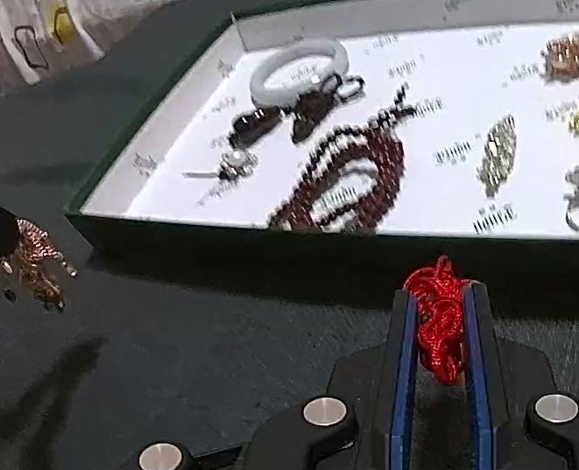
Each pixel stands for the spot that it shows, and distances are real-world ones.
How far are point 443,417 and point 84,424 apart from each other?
163 mm

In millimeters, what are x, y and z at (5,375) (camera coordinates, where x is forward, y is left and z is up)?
(274, 170, -82)

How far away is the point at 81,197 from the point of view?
296 mm

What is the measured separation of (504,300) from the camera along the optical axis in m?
0.185

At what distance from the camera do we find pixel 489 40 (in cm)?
29.8

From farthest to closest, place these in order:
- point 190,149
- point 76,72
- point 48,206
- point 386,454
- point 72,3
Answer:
point 72,3 > point 76,72 > point 48,206 > point 190,149 > point 386,454

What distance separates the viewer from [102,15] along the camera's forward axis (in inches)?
32.93

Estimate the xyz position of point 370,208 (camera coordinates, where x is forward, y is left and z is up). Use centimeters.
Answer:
(23.5, -3.6, 1.2)

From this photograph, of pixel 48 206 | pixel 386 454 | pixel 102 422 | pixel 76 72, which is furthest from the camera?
pixel 76 72

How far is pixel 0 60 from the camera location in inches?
43.76

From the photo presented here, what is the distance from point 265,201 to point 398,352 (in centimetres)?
18.7

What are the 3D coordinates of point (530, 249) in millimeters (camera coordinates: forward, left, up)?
(158, -76, -6)

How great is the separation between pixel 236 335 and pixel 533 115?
17.7 cm

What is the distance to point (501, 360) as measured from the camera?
0.296 feet

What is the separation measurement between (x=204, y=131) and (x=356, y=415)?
29.2 centimetres

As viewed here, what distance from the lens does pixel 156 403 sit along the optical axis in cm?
22.1

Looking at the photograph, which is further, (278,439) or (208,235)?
(208,235)

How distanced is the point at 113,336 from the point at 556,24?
0.313 meters

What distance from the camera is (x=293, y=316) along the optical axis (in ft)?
0.731

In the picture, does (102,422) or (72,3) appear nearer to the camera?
(102,422)

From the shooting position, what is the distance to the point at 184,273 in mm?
267

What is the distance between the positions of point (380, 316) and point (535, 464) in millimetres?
138

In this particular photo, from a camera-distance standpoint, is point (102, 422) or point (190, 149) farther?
point (190, 149)
